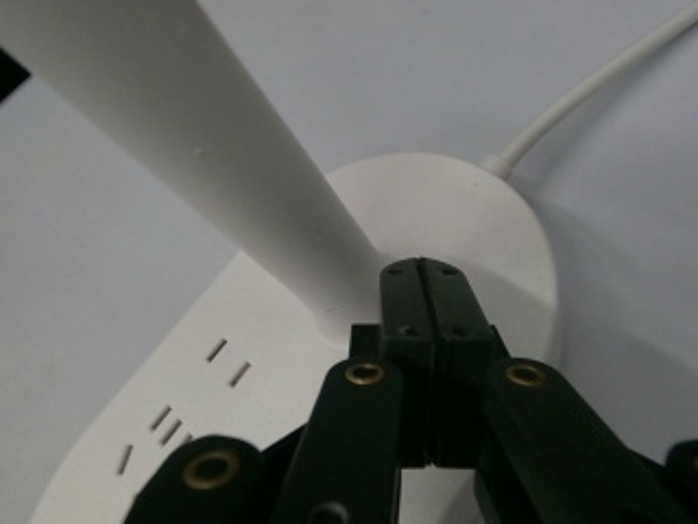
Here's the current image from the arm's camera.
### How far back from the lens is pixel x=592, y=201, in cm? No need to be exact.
15

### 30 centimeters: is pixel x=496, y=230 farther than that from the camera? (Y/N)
N

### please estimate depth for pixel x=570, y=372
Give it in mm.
126

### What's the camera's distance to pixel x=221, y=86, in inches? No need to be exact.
3

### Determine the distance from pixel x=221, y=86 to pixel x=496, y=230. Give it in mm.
80

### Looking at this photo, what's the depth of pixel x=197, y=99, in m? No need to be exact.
0.07

